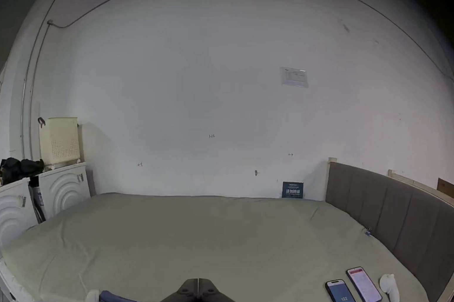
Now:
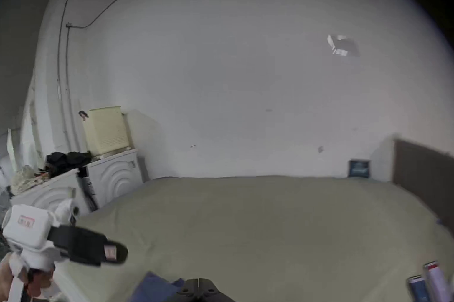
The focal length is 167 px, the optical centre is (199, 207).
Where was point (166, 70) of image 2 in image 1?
[125, 88]
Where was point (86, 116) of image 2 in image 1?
[43, 124]
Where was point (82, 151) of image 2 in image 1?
[35, 158]
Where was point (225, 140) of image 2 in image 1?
[169, 161]
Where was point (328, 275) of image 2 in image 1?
[246, 281]
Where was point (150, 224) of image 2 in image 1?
[95, 237]
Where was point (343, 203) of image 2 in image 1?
[270, 220]
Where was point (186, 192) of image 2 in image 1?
[129, 209]
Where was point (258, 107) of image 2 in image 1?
[202, 132]
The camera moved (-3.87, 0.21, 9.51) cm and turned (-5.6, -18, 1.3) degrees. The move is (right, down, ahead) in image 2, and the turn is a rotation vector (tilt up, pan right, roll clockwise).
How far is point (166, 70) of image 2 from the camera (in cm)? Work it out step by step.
Match in image 1: (125, 88)
Lens distortion: too large to triangulate
Estimated depth ≈ 110.0 cm
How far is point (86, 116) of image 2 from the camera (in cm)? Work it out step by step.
Match in image 1: (43, 124)
Lens distortion: too large to triangulate
Estimated depth ≈ 118.5 cm
